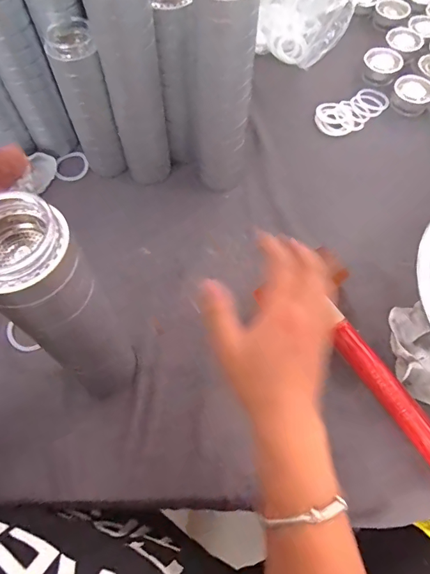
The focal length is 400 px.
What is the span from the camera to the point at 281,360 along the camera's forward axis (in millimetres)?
317

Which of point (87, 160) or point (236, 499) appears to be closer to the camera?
point (236, 499)

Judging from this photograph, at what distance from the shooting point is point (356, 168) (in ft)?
2.080

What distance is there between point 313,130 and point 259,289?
1.342 ft

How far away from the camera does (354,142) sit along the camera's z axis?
0.639m

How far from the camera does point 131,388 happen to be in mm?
470

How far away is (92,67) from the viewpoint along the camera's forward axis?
0.444 meters

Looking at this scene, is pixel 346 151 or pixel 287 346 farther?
pixel 346 151

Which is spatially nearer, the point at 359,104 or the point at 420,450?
the point at 420,450

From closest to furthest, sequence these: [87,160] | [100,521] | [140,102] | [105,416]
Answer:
[100,521] → [105,416] → [140,102] → [87,160]

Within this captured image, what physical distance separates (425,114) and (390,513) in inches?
22.64

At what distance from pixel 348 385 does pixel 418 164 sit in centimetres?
37.9

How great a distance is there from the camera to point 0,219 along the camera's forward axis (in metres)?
0.243

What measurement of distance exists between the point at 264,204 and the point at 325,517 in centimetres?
41.5

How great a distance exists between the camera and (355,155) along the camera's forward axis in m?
0.637

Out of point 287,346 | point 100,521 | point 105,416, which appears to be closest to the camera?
point 287,346

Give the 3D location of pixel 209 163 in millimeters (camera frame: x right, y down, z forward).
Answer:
(-8, -177, 566)

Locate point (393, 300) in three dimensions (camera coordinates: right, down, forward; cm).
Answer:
(23.2, 1.6, 53.2)

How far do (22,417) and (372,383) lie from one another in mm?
380

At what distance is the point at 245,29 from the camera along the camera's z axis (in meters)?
0.383

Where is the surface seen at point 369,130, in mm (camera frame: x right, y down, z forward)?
(250, -255, 639)

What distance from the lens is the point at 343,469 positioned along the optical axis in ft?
1.429
